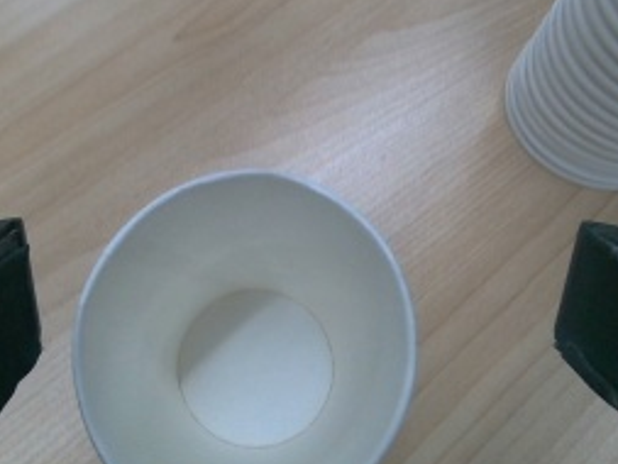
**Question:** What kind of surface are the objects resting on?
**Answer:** A light wood-grain surface

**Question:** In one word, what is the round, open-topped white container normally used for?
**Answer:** Drinking

**Question:** In this picture, how far from the camera is the single paper cup at x=247, y=348, in mm? Reply in plain English.
**Answer:** Relative to the camera, the single paper cup at x=247, y=348 sits at a depth of 186 millimeters.

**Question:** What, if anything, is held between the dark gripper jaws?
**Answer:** Nothing

**Question:** How far is it from the single paper cup at x=247, y=348 over to pixel x=23, y=201, in mm? Reply in plain English.
**Answer:** In the real scene, the single paper cup at x=247, y=348 and pixel x=23, y=201 are separated by 106 millimeters, point to point.

